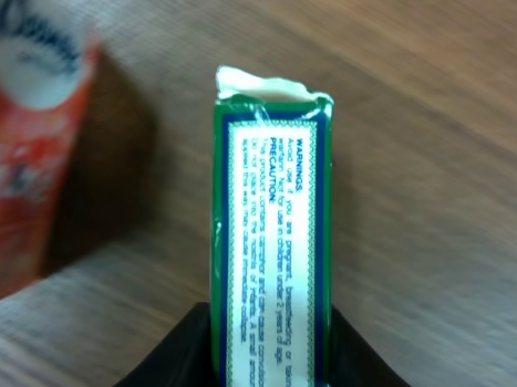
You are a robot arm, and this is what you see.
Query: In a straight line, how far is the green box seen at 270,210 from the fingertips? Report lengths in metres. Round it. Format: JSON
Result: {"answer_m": 0.04}
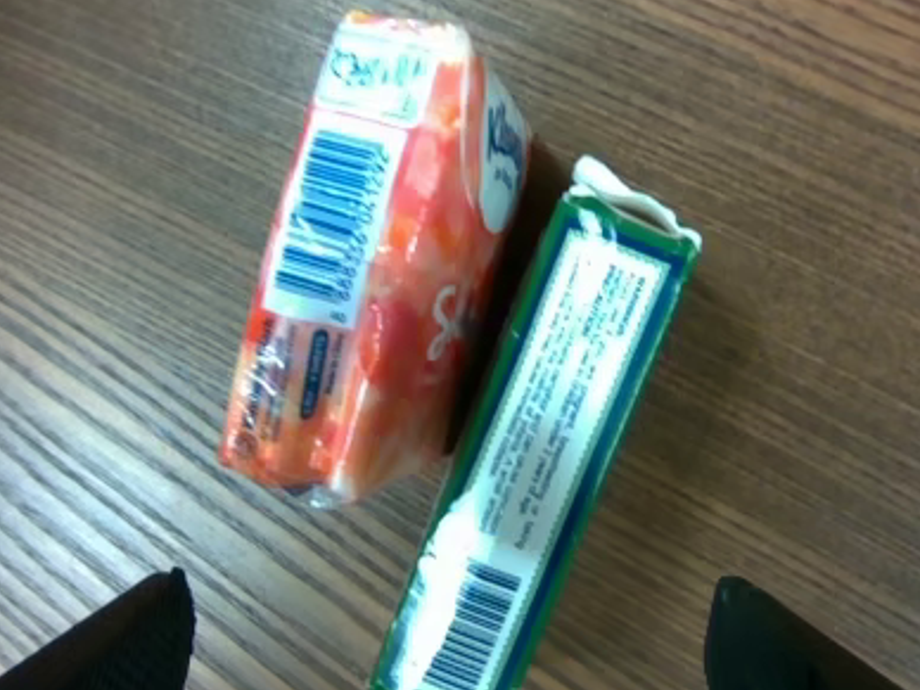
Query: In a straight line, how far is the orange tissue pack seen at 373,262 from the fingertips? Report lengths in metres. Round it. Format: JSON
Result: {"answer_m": 0.05}
